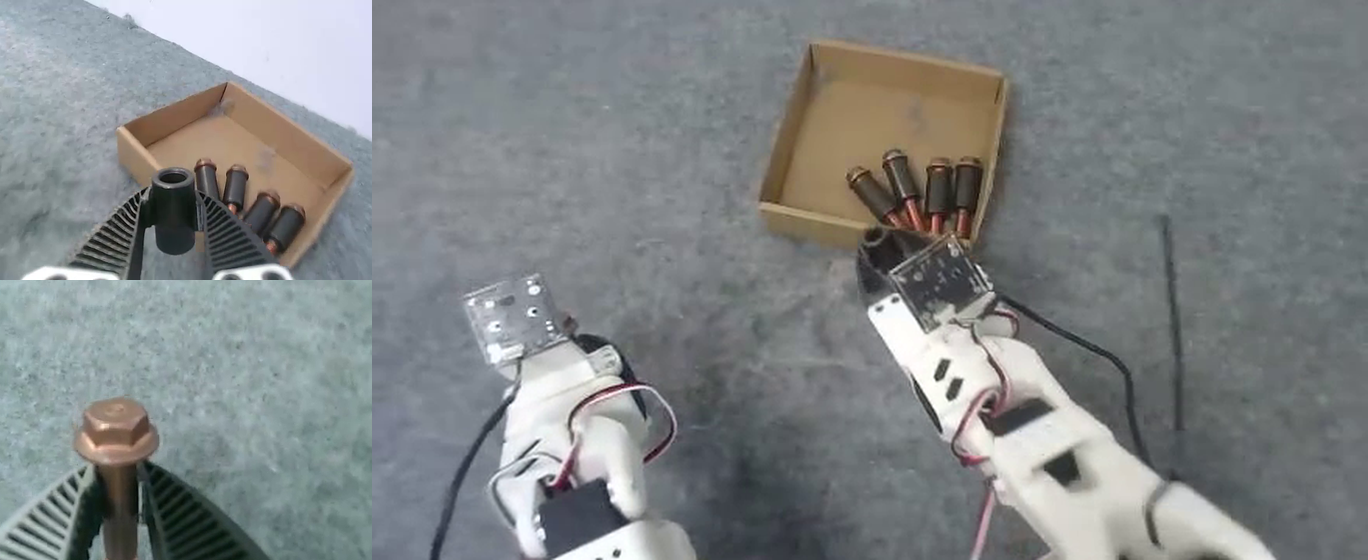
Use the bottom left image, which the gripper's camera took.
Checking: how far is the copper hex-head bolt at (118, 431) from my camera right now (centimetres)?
10.6

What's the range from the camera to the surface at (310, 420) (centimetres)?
19.4

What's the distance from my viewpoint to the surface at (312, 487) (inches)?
7.1

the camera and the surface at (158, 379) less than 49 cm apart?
Yes

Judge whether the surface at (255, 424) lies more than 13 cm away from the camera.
Yes

